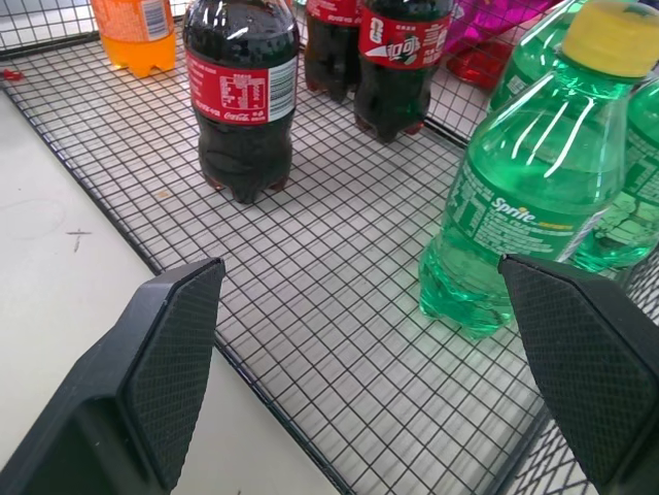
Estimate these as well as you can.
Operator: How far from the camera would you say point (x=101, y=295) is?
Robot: About 22.5 centimetres.
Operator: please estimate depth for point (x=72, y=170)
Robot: 28.5 centimetres, roughly.
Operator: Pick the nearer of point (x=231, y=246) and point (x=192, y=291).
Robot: The nearer one is point (x=192, y=291).
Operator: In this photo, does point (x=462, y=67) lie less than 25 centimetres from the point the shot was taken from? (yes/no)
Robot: no
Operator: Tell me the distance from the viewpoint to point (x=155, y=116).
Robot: Roughly 34.4 centimetres from the viewpoint.
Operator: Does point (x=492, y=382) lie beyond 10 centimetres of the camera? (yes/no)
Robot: yes
